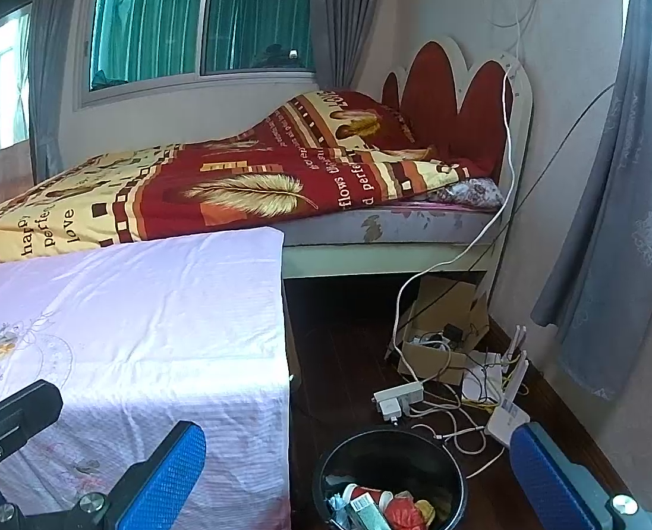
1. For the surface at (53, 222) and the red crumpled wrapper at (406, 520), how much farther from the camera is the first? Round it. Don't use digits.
thirteen inches
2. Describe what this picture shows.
A bedroom with a patterned blanket on a bed, a surface covered with a pale cloth, a bin with rubbish in it, and a tangle of cables on the floor, with gripper parts at the edges of the view.
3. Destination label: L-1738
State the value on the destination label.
The destination label reads L-1738.
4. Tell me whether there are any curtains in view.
Yes, there are.
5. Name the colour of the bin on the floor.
Black
